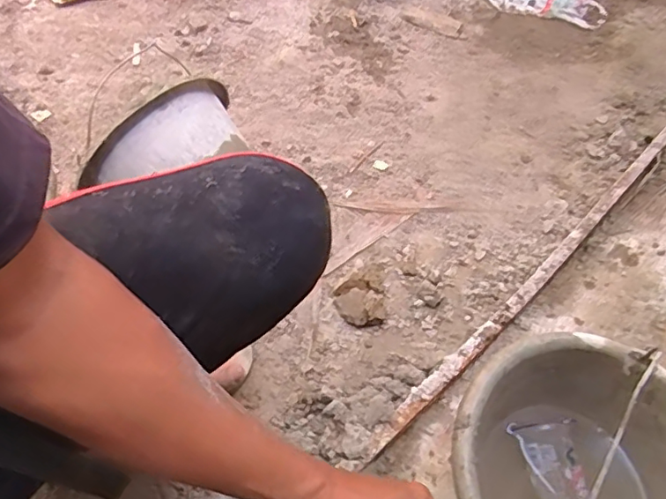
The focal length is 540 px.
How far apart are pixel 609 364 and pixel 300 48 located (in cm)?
86.7

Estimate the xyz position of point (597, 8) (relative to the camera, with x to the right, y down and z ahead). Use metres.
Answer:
(0.614, -0.558, 1.186)

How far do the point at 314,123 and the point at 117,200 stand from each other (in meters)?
0.675

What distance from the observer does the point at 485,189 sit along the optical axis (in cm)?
90.3

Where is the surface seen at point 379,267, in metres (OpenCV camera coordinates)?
(0.071, 0.026, 0.815)

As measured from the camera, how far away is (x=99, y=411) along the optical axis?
0.333 metres

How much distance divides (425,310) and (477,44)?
26.53 inches

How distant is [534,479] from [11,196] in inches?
22.13

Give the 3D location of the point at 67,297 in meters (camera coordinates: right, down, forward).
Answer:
(-0.152, 0.027, 0.317)

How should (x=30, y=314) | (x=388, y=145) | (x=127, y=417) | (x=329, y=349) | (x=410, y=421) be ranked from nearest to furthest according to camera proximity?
(x=30, y=314)
(x=127, y=417)
(x=410, y=421)
(x=329, y=349)
(x=388, y=145)

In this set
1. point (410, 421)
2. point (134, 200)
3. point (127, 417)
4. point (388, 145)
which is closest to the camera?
point (127, 417)

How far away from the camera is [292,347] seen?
747 millimetres

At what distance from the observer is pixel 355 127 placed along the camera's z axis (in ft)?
3.263

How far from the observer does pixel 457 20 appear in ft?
3.885

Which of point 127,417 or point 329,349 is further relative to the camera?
point 329,349

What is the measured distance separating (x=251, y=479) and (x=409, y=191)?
603mm

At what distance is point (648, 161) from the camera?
88.0 cm

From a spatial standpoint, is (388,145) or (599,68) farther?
(599,68)

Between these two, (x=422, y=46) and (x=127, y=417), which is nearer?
(x=127, y=417)

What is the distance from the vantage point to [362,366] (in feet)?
2.370

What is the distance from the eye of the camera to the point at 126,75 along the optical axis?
104.6cm

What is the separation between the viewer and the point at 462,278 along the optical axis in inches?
31.53

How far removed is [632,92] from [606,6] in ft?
1.100
